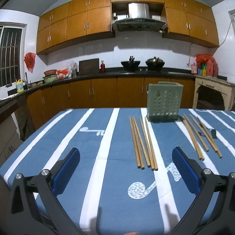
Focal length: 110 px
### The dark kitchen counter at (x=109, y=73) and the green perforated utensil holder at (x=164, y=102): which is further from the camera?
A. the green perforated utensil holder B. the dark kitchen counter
B.

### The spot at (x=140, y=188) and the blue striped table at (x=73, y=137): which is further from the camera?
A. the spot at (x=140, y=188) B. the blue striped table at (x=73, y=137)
B.

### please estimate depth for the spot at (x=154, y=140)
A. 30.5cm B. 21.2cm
A.

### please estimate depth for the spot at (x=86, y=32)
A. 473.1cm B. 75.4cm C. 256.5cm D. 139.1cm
D.

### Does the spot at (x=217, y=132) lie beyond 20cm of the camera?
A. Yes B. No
A.

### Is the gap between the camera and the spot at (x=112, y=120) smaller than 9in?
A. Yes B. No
B.

